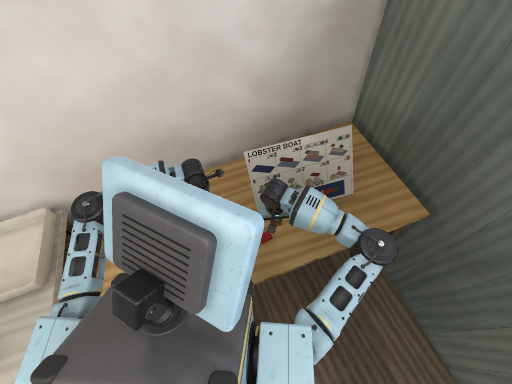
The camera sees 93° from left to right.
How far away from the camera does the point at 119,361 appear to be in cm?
41.5

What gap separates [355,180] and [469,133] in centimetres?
42.0

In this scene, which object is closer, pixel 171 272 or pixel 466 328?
pixel 171 272

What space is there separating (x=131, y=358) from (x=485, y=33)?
1.093m

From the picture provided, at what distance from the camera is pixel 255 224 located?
13.23 inches

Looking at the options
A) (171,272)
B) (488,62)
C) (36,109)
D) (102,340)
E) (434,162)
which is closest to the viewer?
(171,272)

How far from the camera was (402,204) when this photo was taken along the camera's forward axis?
3.320ft

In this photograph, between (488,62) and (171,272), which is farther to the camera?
(488,62)

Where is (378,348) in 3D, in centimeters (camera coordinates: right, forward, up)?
(68.4, 136.5, -87.4)

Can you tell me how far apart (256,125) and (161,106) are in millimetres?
424

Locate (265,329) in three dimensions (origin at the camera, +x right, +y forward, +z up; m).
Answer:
(0.019, 0.489, -0.275)

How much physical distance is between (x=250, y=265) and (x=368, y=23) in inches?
40.67

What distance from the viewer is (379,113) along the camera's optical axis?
44.18 inches

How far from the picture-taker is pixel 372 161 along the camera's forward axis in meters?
1.141

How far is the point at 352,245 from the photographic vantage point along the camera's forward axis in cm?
67.0

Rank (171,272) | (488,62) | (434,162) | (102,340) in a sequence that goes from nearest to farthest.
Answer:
(171,272), (102,340), (488,62), (434,162)

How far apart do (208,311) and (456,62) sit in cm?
95.3

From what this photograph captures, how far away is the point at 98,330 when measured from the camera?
1.544 feet

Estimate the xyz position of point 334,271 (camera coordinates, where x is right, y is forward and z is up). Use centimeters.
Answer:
(51.6, 160.5, -52.2)

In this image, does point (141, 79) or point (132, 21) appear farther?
point (141, 79)

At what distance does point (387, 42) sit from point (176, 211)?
1041mm

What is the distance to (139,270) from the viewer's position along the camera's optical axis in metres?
0.422

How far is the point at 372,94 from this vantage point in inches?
44.23
